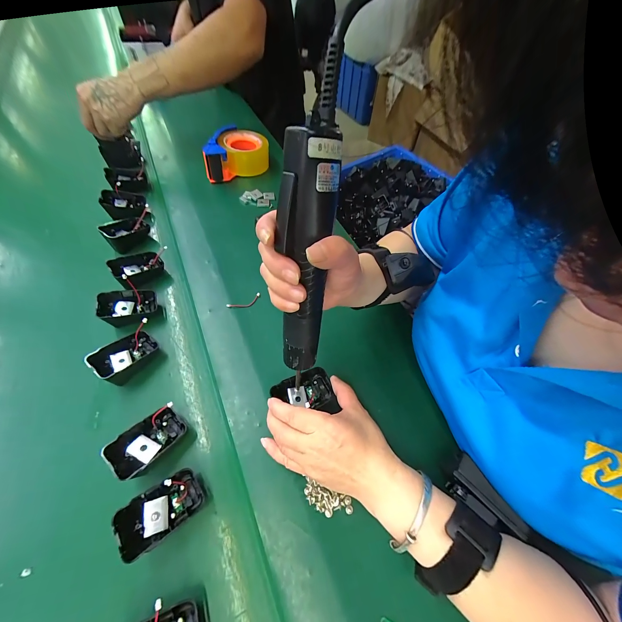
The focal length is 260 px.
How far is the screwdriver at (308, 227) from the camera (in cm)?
19.8
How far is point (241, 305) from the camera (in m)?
0.395
